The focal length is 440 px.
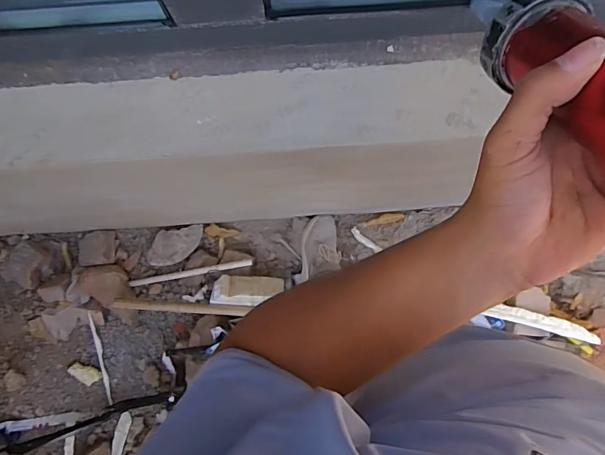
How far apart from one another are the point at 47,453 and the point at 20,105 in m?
1.378

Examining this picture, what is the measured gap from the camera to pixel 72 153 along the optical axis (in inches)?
16.52

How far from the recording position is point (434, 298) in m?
0.284

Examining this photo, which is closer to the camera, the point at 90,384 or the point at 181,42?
the point at 181,42

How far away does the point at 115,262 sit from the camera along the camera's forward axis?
139.8cm

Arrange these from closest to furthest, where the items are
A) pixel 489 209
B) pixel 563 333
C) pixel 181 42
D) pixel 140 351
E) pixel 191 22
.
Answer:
pixel 489 209 → pixel 191 22 → pixel 181 42 → pixel 563 333 → pixel 140 351

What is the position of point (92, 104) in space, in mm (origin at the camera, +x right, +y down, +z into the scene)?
(-203, -119, 420)

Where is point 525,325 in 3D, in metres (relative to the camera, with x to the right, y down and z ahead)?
(0.670, 0.295, 1.311)

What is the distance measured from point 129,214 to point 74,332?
0.416 metres

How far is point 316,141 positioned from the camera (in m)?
0.410

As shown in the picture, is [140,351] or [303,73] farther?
[140,351]

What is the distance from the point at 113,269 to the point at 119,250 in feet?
0.202

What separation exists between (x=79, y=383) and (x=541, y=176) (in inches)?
60.95

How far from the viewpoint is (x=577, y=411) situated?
0.288 m

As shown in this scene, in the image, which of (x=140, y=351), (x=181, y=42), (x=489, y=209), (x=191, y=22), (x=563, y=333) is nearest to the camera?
(x=489, y=209)

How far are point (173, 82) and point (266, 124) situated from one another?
9.8 cm

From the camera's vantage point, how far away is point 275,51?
41.3cm

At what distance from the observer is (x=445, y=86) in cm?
42.1

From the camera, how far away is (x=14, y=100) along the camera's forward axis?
0.422 m

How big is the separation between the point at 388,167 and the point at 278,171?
1.068ft

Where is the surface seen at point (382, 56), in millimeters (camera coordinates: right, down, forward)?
(76, -163, 417)

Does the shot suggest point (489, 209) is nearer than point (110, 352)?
Yes

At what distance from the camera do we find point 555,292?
4.615 ft
